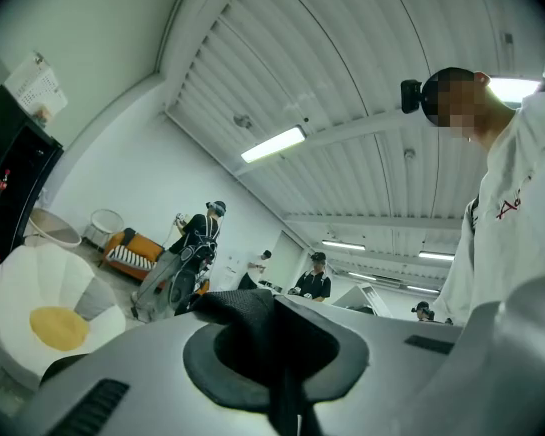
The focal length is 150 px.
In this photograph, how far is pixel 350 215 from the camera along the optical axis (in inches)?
119.85

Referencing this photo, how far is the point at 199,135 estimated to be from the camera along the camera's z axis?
8.819ft

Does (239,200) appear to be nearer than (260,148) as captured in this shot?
No

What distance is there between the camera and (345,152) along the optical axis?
6.158ft

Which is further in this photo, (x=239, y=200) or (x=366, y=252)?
(x=366, y=252)

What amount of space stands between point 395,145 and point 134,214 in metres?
4.034

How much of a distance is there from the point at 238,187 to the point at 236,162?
603 mm

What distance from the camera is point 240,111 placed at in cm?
198.7

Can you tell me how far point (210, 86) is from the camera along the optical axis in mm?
1720

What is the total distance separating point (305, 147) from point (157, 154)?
2.668 metres

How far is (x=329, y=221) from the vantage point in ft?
10.926

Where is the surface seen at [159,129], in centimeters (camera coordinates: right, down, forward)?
(-220.1, -174.9, 229.0)

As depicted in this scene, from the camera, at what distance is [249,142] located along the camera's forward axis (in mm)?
2512

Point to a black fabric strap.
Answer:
(250,317)

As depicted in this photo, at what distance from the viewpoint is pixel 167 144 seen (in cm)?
243.9

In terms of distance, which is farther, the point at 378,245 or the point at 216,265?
the point at 378,245

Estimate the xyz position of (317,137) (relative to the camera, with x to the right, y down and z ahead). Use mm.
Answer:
(572, -1024, 1749)

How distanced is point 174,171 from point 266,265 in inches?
125.15
